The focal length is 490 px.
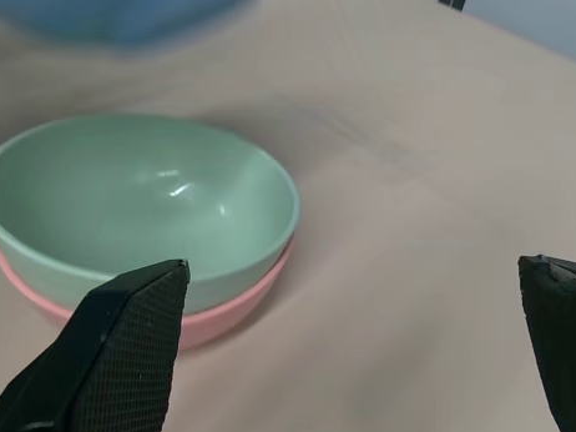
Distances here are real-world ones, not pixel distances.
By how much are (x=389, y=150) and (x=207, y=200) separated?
0.178 meters

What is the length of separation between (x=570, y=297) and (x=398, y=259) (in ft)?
0.782

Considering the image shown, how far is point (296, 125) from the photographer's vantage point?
41.4 centimetres

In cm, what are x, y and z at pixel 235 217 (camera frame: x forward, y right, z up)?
(29.1, -3.1, -0.1)

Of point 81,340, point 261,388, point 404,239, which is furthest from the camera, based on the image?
point 404,239

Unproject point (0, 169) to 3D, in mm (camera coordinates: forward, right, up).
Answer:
(230, -132, 22)

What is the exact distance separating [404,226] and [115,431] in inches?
11.58

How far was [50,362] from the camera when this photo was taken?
0.211 ft

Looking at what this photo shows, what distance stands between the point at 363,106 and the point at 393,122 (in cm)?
3.3

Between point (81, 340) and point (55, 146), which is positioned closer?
point (81, 340)

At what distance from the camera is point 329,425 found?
0.231 m

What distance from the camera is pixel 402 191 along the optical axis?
1.212 ft

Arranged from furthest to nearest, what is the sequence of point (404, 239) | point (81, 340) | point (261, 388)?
point (404, 239) > point (261, 388) > point (81, 340)

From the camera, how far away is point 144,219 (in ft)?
0.958

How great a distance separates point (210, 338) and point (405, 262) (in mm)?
134

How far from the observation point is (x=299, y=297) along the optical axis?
28.1 centimetres

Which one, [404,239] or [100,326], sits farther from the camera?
[404,239]

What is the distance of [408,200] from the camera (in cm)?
36.3

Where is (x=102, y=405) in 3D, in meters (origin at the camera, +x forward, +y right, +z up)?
(0.064, -0.024, -0.025)

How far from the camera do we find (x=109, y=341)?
0.067 metres

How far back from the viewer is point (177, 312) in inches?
3.84

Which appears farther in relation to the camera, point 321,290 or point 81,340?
point 321,290

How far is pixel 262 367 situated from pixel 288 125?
0.734 ft
